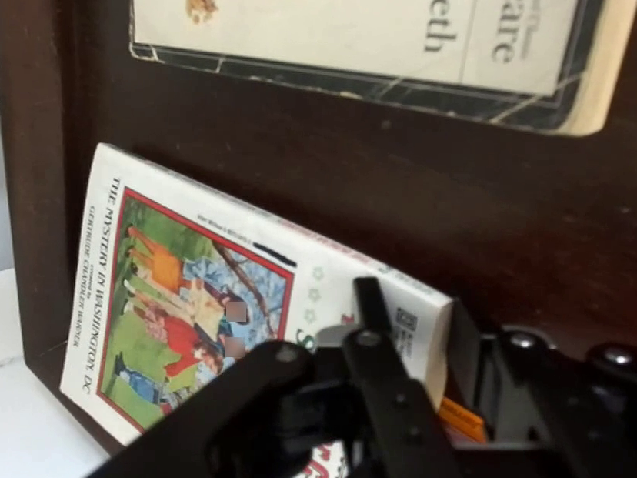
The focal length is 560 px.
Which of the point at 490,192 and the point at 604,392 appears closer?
the point at 604,392

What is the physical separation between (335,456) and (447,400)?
0.128 feet

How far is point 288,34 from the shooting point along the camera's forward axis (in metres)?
0.178

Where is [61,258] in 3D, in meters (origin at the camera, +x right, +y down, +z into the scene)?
(-0.154, 0.012, 0.335)

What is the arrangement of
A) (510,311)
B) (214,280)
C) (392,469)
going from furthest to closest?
1. (214,280)
2. (510,311)
3. (392,469)

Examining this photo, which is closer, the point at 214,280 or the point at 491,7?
the point at 491,7

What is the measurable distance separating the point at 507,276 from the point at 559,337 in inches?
0.87

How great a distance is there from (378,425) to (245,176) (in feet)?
0.511

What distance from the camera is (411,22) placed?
14.9 centimetres

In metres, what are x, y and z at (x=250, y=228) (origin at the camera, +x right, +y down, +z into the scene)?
(-0.024, -0.004, 0.200)

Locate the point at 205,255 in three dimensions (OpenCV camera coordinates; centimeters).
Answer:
(-4.3, 0.6, 21.3)

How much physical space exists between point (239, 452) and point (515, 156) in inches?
4.24

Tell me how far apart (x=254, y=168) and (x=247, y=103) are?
0.025m

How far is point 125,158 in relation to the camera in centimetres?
24.3

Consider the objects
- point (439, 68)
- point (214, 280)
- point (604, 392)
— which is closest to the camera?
point (604, 392)

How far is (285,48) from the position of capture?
7.11 inches

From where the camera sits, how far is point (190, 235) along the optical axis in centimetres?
21.7

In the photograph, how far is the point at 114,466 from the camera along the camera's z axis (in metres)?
0.087

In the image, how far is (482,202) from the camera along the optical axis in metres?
0.167

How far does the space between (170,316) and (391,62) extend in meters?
0.133

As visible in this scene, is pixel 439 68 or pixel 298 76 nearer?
pixel 439 68

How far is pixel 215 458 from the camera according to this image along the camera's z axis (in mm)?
91

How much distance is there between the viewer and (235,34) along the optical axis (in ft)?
0.632
